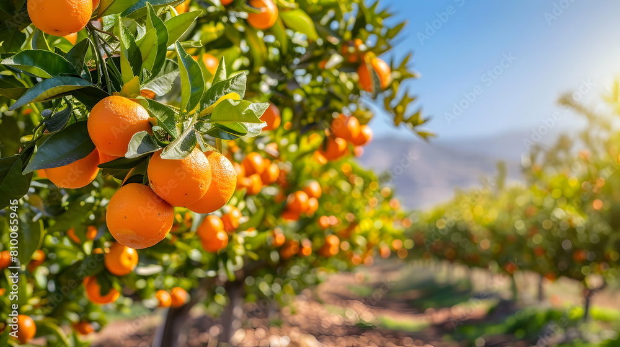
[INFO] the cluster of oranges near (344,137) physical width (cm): 15.6
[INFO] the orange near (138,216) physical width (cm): 7.2
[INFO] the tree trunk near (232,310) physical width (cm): 9.9
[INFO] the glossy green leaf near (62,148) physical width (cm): 3.8
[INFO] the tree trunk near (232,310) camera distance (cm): 272.2
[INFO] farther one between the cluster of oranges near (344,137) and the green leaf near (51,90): cluster of oranges
